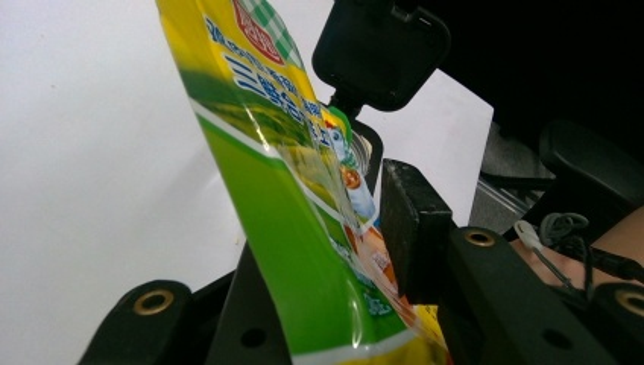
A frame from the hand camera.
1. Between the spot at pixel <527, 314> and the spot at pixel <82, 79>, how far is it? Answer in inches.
About 13.2 inches, straight-line.
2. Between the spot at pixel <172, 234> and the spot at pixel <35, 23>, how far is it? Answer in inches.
About 8.9 inches, straight-line.
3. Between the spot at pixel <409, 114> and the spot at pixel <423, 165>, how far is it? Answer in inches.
About 2.7 inches, straight-line.
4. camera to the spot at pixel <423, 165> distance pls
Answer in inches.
14.2 inches.
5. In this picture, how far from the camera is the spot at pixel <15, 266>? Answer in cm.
Estimated at 19.9 centimeters.
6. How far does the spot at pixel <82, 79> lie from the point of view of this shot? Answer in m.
Somewhere near 0.270 meters.
